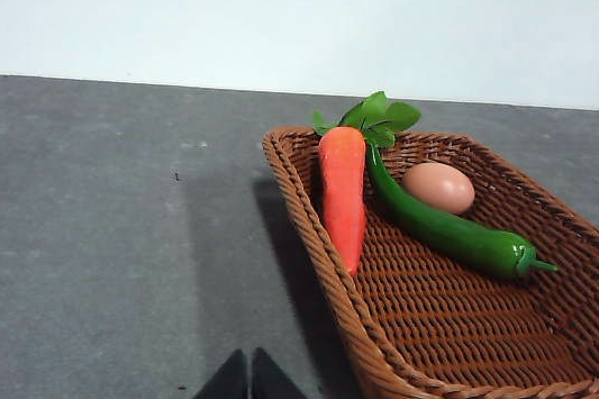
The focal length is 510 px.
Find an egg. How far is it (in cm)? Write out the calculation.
Pixel: (437, 186)
Edge pixels: (404, 174), (474, 197)
Size in pixels = √((474 - 404)² + (197 - 174)²) = 74 px
Real size ≈ 5.9 cm
Distance = focal length × real size / size in pixels = 510 × 5.9 / 74 = 40.7 cm
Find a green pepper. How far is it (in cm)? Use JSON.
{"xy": [445, 230], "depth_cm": 37.4}
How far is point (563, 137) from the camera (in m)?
0.696
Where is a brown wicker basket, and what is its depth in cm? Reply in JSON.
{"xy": [445, 339], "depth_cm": 30.7}
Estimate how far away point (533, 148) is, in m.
0.649
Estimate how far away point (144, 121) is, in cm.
59.8
